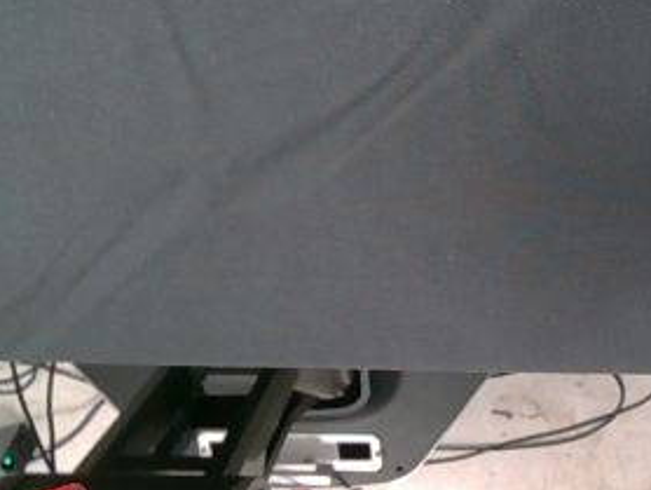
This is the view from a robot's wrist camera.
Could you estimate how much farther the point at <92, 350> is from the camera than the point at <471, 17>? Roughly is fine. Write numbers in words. seven centimetres
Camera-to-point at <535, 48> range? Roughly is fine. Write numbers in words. twenty centimetres
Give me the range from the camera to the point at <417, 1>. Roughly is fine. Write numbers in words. twenty centimetres
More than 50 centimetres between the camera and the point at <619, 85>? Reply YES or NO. NO
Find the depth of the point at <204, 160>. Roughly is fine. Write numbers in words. twenty-three centimetres
